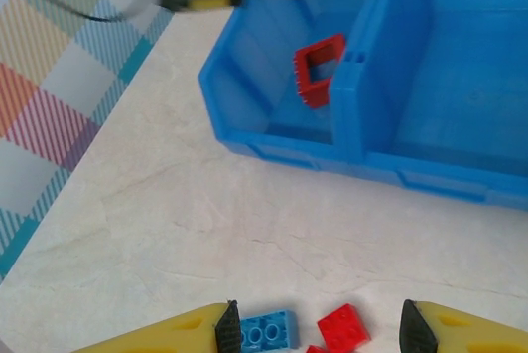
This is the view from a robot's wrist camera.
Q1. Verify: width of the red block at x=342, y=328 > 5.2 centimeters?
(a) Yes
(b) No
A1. (b)

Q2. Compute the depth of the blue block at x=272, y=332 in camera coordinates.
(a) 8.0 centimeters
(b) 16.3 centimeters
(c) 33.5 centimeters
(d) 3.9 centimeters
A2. (c)

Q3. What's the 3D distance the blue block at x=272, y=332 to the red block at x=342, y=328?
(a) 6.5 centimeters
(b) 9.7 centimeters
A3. (a)

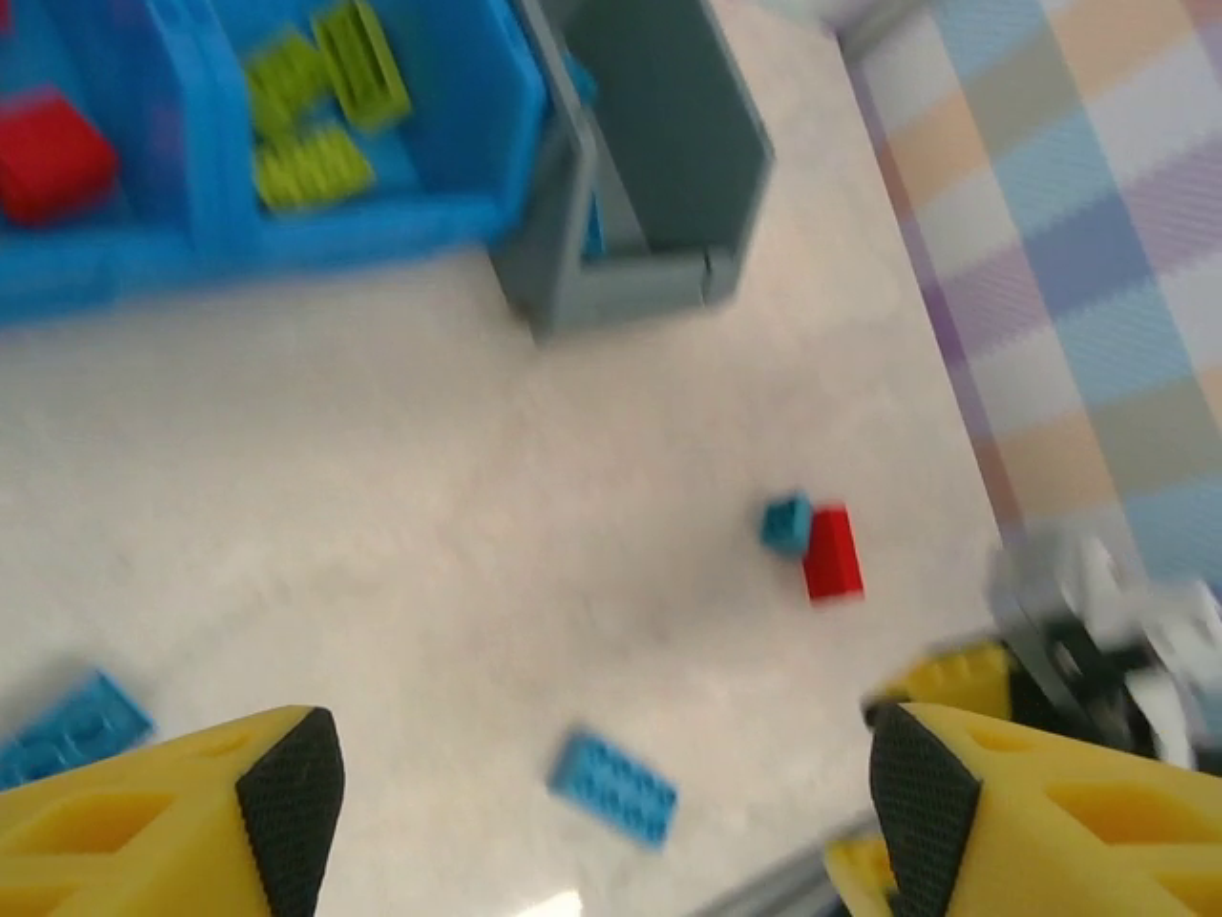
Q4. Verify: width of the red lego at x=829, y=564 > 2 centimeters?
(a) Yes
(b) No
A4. (a)

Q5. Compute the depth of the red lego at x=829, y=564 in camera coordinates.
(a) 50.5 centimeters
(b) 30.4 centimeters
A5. (a)

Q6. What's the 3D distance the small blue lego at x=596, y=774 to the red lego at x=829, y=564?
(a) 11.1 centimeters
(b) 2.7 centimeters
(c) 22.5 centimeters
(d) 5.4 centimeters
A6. (c)

